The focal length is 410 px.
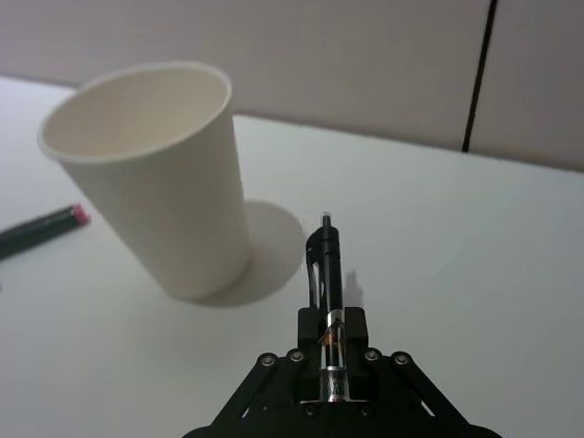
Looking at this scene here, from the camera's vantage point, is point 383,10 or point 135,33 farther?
point 135,33

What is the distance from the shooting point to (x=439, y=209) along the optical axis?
0.281 m

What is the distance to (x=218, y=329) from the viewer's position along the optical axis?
0.234m

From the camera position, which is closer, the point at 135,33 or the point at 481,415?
the point at 481,415

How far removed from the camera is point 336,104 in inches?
13.90

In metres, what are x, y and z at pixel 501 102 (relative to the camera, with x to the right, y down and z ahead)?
(0.149, -0.083, 0.287)

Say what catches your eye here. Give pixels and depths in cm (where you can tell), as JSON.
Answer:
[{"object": "slim black pen", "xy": [324, 268]}, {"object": "white paper cup", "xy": [156, 178], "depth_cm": 17.7}]

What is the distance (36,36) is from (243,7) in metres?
0.289

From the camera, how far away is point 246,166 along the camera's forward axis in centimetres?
34.4

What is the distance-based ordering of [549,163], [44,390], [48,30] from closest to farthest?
1. [44,390]
2. [549,163]
3. [48,30]

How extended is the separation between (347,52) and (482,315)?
0.215 m

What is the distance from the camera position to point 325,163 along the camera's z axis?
33.5 centimetres

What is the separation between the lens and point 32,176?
0.372m

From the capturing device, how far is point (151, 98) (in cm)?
23.0

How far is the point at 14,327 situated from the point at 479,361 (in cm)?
27.0

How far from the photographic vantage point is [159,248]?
0.212 m

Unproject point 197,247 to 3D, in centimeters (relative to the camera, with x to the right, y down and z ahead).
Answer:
(-5.0, 1.5, 21.7)

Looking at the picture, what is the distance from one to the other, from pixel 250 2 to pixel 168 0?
0.084 metres
